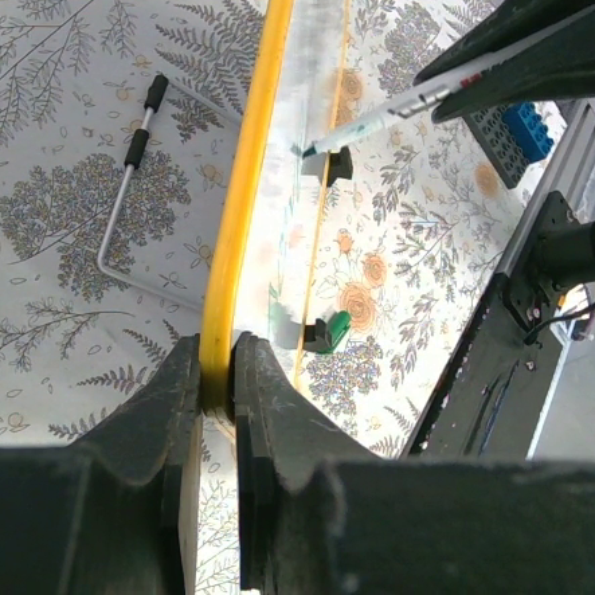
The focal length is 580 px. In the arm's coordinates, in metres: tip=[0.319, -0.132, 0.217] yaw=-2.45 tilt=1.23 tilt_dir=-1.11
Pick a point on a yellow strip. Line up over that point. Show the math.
Yellow strip: at (216, 325)
Spot straight below the gripper: (30, 402)
Offset right in the picture ≈ -0.016 m (measured parallel to the ground, though from here the point appears right of the landing spot)
Offset up in the picture ≈ 0.001 m
Picture right, in the arm's axes = (cos(yaw), sin(yaw)) = (cos(-2.45), sin(-2.45)) = (-0.770, -0.638)
Picture up, in the arm's axes = (-sin(yaw), cos(yaw)) = (0.638, -0.770)
Move = offset right × picture right + offset up × picture up = -0.016 × (-0.770, -0.638) + 0.001 × (0.638, -0.770) = (0.013, 0.009) m
New position = tip + move = (0.319, -0.132) + (0.013, 0.009) = (0.332, -0.123) m
Distance to move = √(0.013² + 0.009²) = 0.016 m
Lined up before moving (within 0.02 m)? 0.016 < 0.02, so yes
